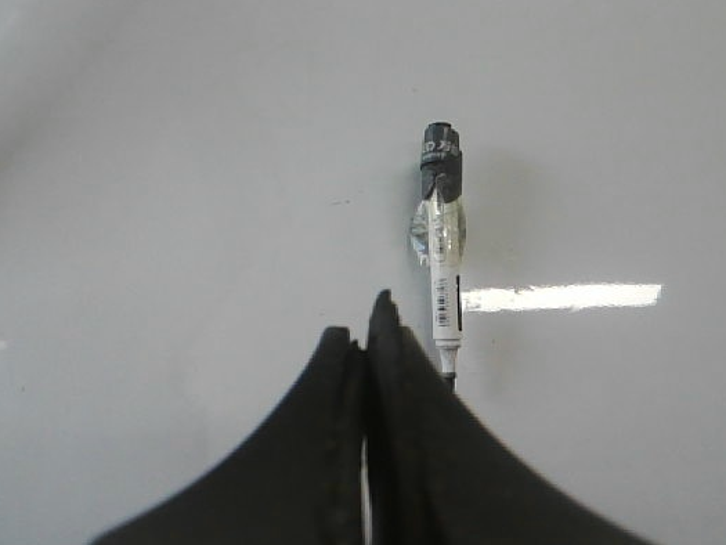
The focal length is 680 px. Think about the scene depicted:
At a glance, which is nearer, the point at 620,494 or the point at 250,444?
the point at 250,444

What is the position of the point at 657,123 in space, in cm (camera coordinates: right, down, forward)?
(16.3, -8.2, 37.3)

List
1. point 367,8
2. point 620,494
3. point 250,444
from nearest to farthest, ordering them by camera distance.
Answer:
1. point 250,444
2. point 620,494
3. point 367,8

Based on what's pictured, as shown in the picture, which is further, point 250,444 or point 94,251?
point 94,251

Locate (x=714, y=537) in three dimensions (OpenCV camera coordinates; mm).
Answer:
(173, 130, 348)

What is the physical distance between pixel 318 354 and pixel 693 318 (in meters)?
0.315

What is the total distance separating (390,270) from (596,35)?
0.586ft

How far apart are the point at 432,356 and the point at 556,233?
95mm

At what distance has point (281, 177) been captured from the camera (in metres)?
0.375

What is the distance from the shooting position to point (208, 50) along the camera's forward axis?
0.383m

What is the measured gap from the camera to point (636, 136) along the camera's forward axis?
1.223 ft

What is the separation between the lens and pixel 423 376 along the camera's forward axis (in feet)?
0.313

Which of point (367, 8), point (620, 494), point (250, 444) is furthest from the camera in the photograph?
point (367, 8)

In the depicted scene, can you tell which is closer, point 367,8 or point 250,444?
point 250,444

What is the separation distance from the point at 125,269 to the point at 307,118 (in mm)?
129

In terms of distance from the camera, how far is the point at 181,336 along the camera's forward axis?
14.42 inches

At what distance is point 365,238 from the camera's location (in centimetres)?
37.0

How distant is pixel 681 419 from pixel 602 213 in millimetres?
112

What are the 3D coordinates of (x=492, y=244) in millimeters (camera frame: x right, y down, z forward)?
(70, -15, 368)

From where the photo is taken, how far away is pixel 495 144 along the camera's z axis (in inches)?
14.73

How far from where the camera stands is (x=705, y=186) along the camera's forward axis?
36.8cm

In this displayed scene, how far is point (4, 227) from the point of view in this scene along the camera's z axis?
0.373 metres

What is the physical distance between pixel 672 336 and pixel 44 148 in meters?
0.353
